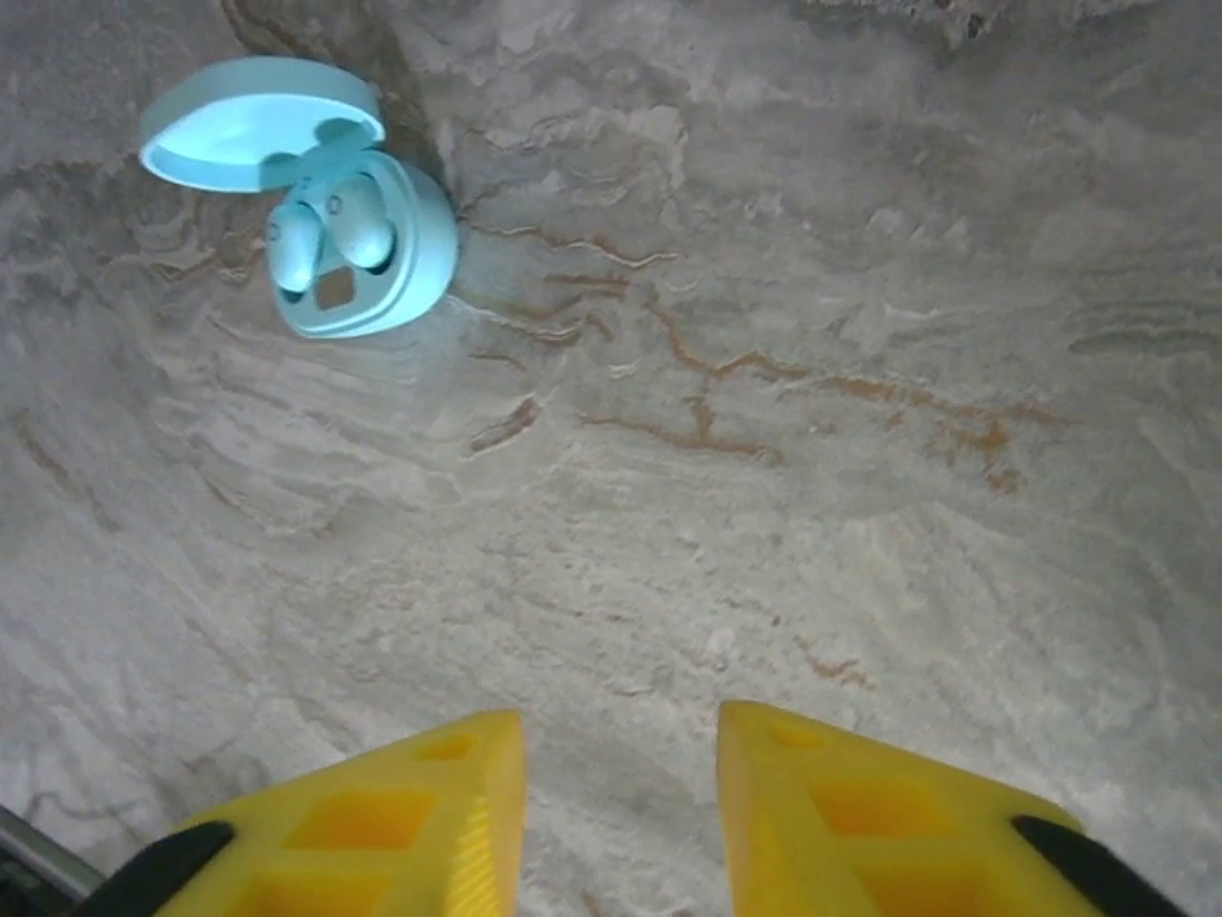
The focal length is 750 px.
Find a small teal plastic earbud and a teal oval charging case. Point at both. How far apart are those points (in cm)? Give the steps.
Small teal plastic earbud: at (294, 228), depth ≈ 18.2 cm
Teal oval charging case: at (252, 125), depth ≈ 16.4 cm
Difference across the image ≈ 1.8 cm
Depth difference = 18.2 - 16.4 = 1.8 cm
Straight-line distance = √(difference across the image² + depth difference²) = √(1.8² + 1.8²) = 2.5 cm
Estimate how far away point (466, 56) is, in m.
0.174
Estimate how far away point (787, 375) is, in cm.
13.6
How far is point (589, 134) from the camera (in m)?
0.157
